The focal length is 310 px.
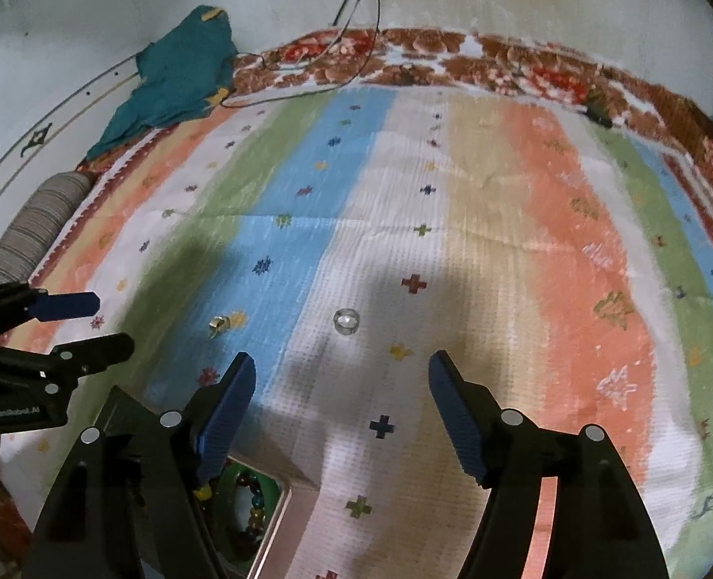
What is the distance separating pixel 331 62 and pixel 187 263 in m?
0.65

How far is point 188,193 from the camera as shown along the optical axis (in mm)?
376

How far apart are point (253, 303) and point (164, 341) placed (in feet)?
0.31

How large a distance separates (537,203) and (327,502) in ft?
1.10

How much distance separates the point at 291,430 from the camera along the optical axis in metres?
0.19

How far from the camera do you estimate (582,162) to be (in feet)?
1.07

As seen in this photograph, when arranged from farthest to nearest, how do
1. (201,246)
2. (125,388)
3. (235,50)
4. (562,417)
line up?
(235,50) > (201,246) > (125,388) > (562,417)

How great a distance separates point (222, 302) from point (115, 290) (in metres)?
0.17

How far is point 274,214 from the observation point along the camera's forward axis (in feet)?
1.05

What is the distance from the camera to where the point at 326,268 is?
0.871ft

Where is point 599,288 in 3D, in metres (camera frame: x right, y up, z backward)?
(0.223, -0.001, -0.215)

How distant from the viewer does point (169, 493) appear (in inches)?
1.79

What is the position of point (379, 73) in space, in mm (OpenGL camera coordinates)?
(55, 482, -561)

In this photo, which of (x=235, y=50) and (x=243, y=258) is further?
(x=235, y=50)

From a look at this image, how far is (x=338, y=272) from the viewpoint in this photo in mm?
261

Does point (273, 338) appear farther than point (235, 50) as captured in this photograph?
No

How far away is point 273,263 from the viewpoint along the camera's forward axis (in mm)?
280
